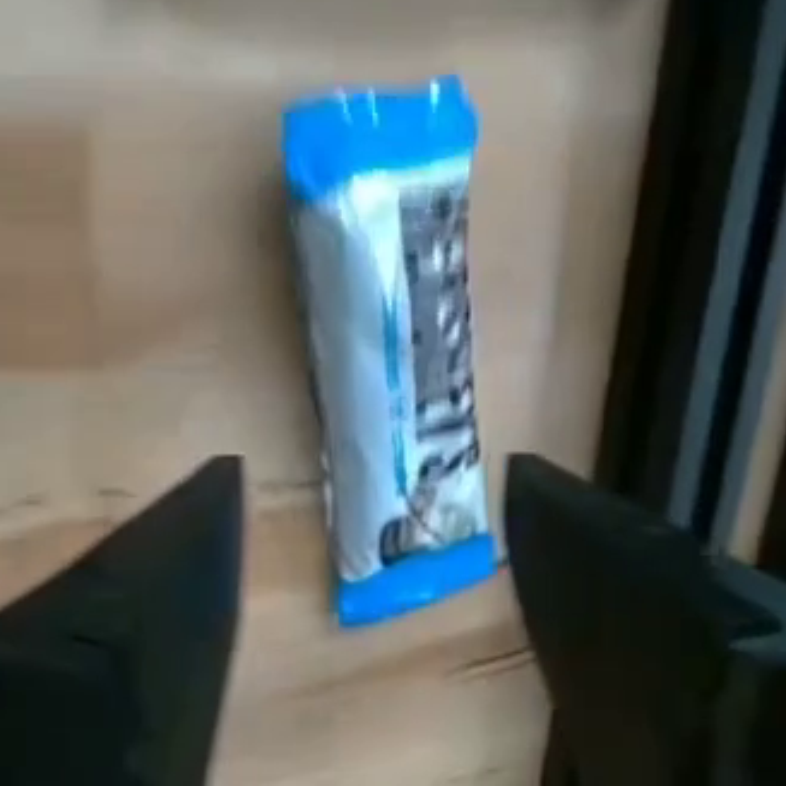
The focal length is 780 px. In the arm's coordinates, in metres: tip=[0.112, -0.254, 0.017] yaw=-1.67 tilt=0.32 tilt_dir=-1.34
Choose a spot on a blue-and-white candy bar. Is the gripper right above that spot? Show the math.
Blue-and-white candy bar: pixel (397, 354)
Going straight down, the gripper lands at: (335, 433)
Gap right in the image ≈ 0.010 m
Gap up in the image ≈ 0.014 m
Image right, in the arm's axes = (cos(yaw), sin(yaw)) = (cos(-1.67), sin(-1.67)) = (-0.099, -0.995)
Image up, in the arm's axes = (-sin(yaw), cos(yaw)) = (0.995, -0.099)
Move = gap right × image right + gap up × image up = 0.010 × (-0.099, -0.995) + 0.014 × (0.995, -0.099) = (0.013, -0.011) m
Target = tip + move = (0.112, -0.254) + (0.013, -0.011) = (0.125, -0.265) m
Length of the move = √(0.013² + (-0.011)²) = 0.017 m
Lined up (within 0.02 m)? 0.017 < 0.02, so yes
